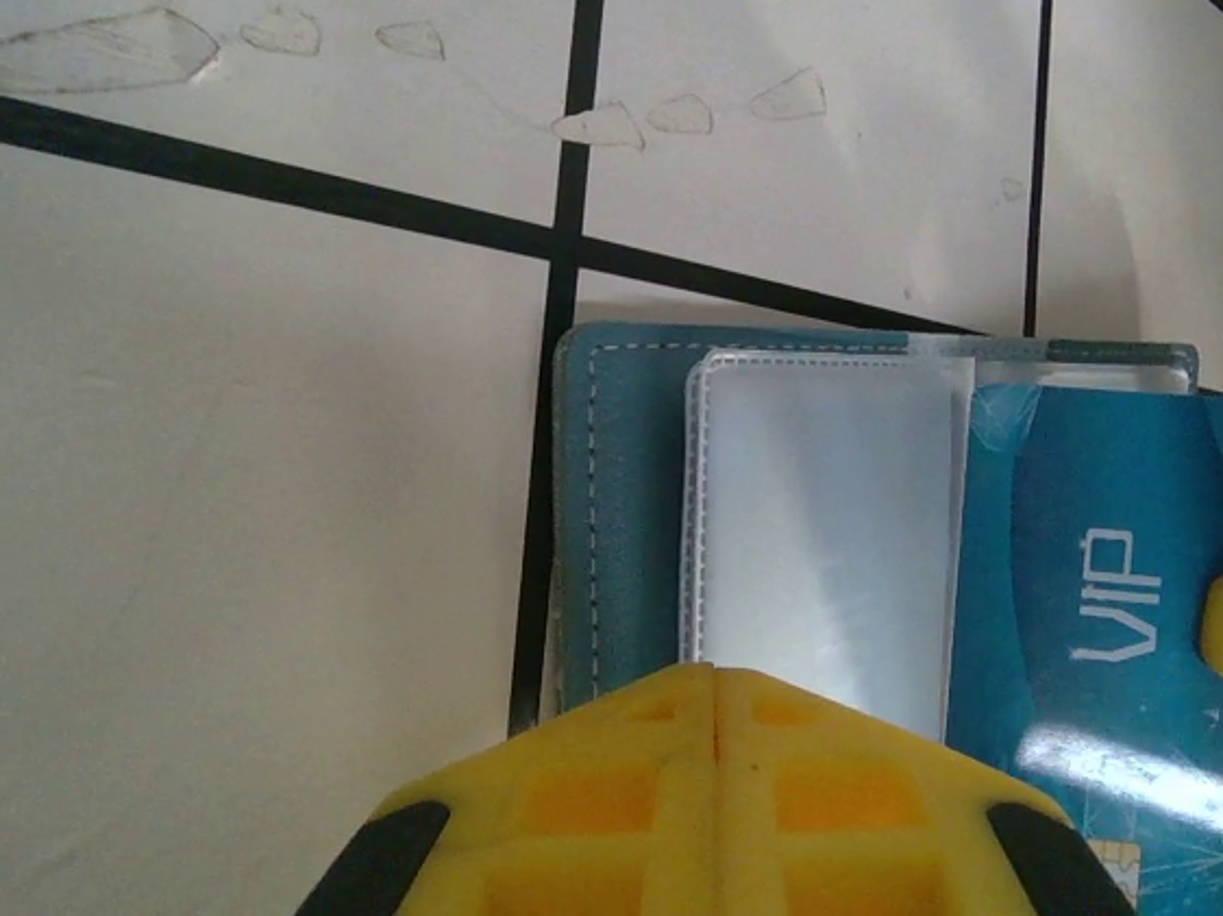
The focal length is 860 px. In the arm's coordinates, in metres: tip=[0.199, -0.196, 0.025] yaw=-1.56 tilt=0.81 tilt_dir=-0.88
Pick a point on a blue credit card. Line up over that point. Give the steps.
Blue credit card: at (1108, 610)
Going straight down, the gripper lands at: (633, 681)
Offset right in the picture ≈ 0.071 m
Offset up in the picture ≈ 0.002 m
Picture right, in the arm's axes = (cos(yaw), sin(yaw)) = (cos(-1.56), sin(-1.56)) = (0.011, -1.000)
Picture up, in the arm's axes = (-sin(yaw), cos(yaw)) = (1.000, 0.011)
Move = offset right * picture right + offset up * picture up = 0.071 * (0.011, -1.000) + 0.002 * (1.000, 0.011) = (0.003, -0.071) m
Goal = tip + move = (0.199, -0.196) + (0.003, -0.071) = (0.202, -0.267) m
Length of the move = sqrt(0.003^2 + (-0.071)^2) = 0.071 m
Lined up to begin with (within 0.02 m)? 0.071 >= 0.02, so no
